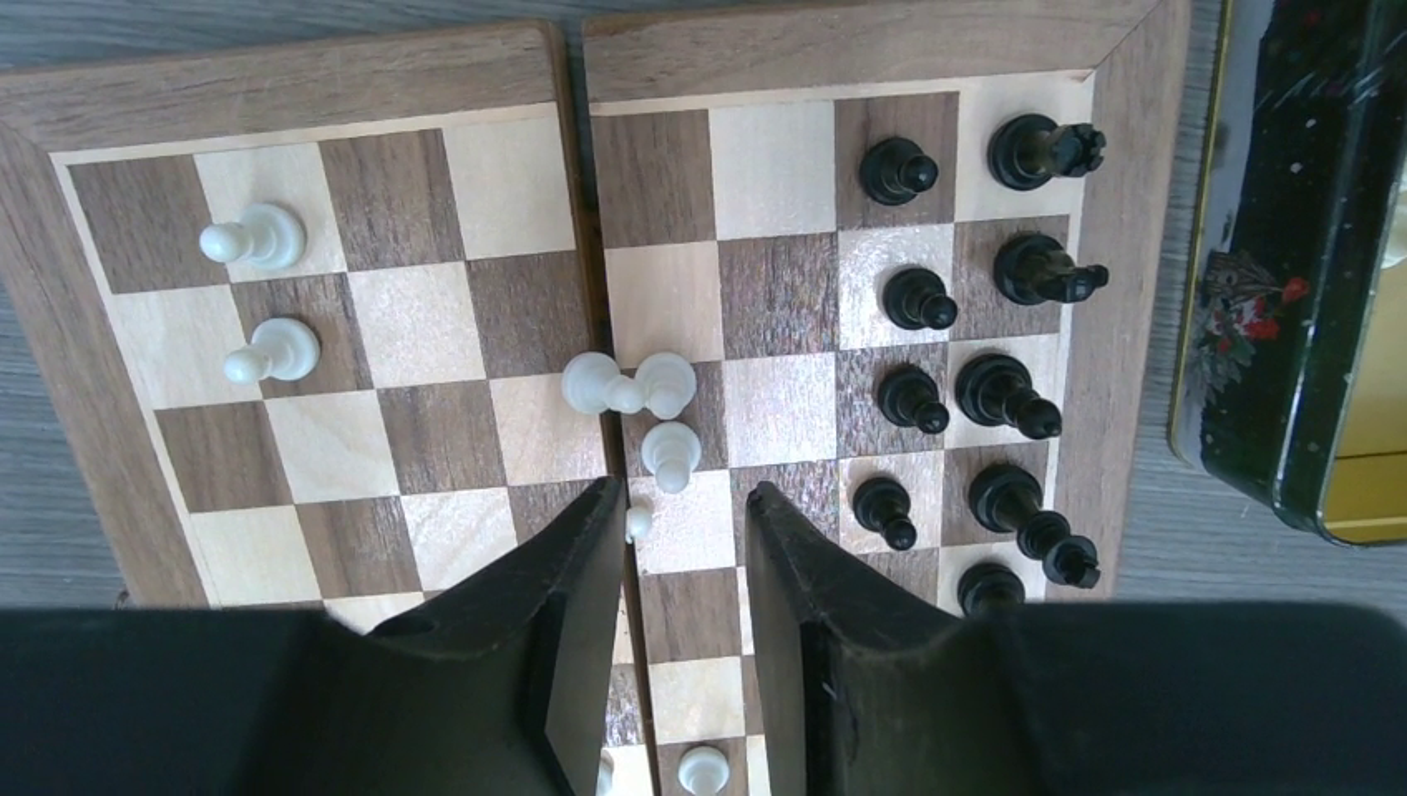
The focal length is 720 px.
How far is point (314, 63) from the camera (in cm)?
16.1
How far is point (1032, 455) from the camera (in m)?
0.20
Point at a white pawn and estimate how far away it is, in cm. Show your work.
Location: (261, 241)
Opposite edges: (201, 237), (304, 237)
Span in the image = 304 - 201 = 103 px
True span ≈ 2.2 cm
Depth = focal length × true span / span in the image = 720 × 2.2 / 103 = 15.4 cm
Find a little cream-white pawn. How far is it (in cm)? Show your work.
Location: (671, 448)
Opposite edges: (657, 479), (684, 424)
Span in the image = √((684 - 657)² + (479 - 424)²) = 61 px
True span ≈ 1.6 cm
Depth = focal length × true span / span in the image = 720 × 1.6 / 61 = 18.9 cm
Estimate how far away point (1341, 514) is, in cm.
19.5
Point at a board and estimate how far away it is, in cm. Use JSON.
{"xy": [745, 98], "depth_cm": 16.8}
